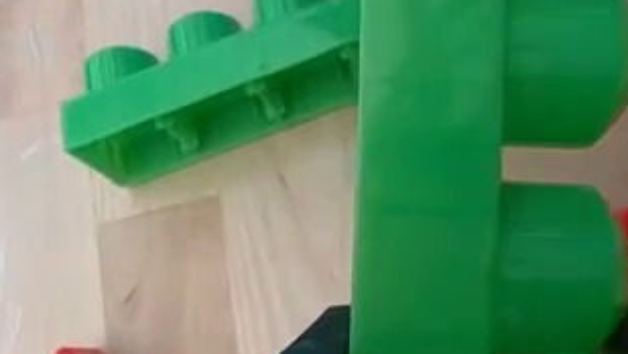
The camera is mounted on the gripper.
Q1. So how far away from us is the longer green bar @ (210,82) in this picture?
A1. 0.209 meters

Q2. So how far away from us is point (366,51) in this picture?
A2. 0.086 meters

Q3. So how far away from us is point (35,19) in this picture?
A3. 0.278 meters

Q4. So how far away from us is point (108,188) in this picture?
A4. 0.247 meters

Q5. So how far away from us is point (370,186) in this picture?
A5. 0.085 meters

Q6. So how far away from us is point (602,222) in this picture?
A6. 0.085 meters

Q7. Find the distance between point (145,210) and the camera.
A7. 0.240 meters

